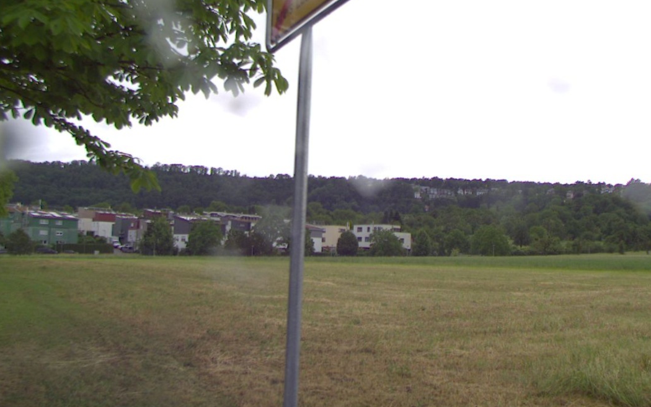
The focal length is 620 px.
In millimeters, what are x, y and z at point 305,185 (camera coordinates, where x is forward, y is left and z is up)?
(2581, 88, 73)

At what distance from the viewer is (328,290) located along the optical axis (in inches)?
667

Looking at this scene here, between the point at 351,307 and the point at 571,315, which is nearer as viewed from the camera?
the point at 571,315

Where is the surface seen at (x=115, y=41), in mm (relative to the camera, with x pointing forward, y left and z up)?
(3693, 1275, 938)

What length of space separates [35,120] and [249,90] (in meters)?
3.12

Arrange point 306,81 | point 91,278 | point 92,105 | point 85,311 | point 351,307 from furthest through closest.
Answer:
point 91,278 > point 351,307 > point 85,311 > point 92,105 > point 306,81

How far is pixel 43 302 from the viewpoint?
40.7 ft

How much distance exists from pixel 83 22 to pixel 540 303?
12107mm

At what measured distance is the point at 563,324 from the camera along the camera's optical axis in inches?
381

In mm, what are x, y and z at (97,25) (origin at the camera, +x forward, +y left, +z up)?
(2851, 1068, 797)

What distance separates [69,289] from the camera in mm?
15441

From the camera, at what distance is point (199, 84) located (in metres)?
3.86

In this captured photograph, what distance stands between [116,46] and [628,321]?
935 centimetres

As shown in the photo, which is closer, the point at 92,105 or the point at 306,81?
the point at 306,81

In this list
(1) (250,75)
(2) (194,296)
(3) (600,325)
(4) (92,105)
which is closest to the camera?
(1) (250,75)

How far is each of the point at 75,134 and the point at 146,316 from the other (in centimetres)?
464

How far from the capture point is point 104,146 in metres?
5.44

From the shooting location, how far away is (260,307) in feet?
35.9

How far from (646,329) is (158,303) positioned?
8.22 metres

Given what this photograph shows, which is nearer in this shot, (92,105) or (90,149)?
(92,105)

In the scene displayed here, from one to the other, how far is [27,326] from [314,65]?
7401 millimetres

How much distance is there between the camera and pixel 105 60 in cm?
400

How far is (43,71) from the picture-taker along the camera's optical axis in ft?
13.8
